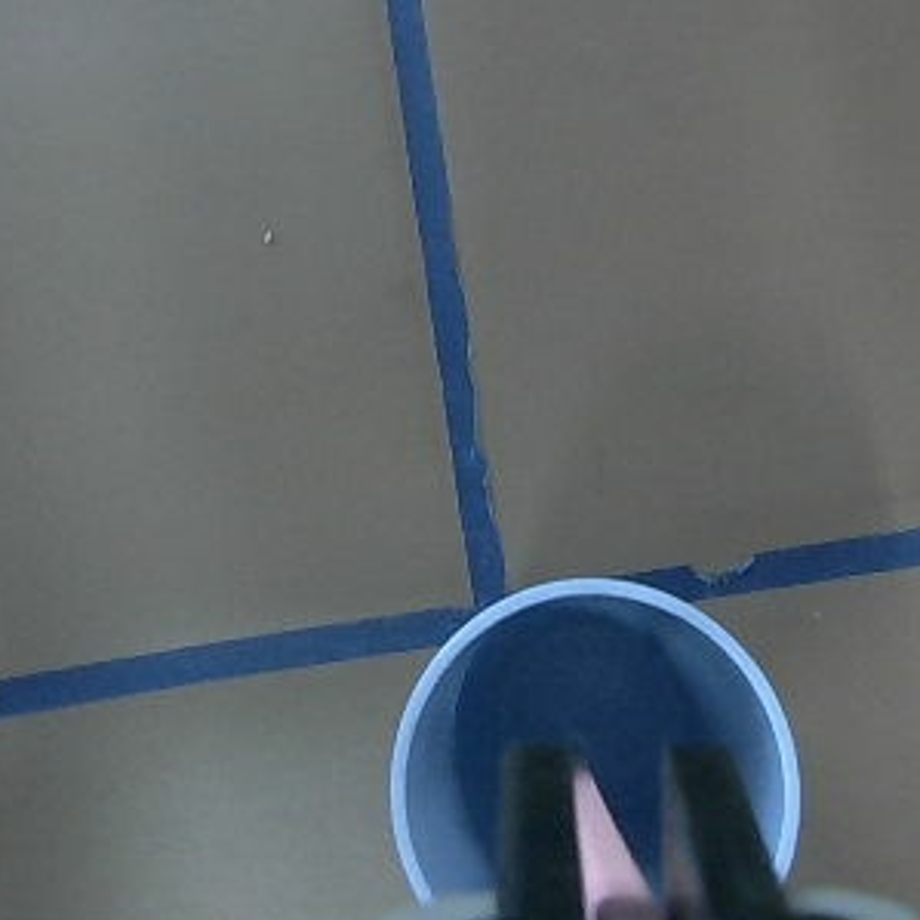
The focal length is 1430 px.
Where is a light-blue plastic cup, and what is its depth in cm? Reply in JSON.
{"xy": [604, 669], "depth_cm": 35.8}
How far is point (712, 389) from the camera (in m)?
0.386
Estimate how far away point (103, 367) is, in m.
0.399
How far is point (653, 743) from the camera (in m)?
0.361
